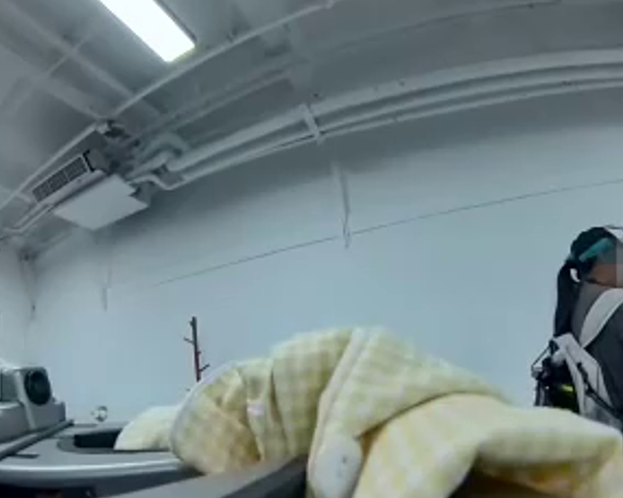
**Question:** in the picture how much farther away point <49, 221> is than point <283, 1>
Use feet.
**Answer:** 4 ft

**Question:** Give an estimate of the distance between point <328, 267> and point <283, 1>. Use feet.
**Answer:** 6 ft

**Question:** For this image, determine the depth of point <328, 267>. Use feet.
**Answer:** 7 ft

**Question:** How far is point <180, 354> located from point <320, 81>? Use feet.
**Answer:** 8 ft

**Question:** distance from point <392, 295> to point <512, 5>? Use feet.
**Answer:** 6 ft

**Question:** Find the distance between point <320, 81> and the camera. Use feet.
**Answer:** 8 ft

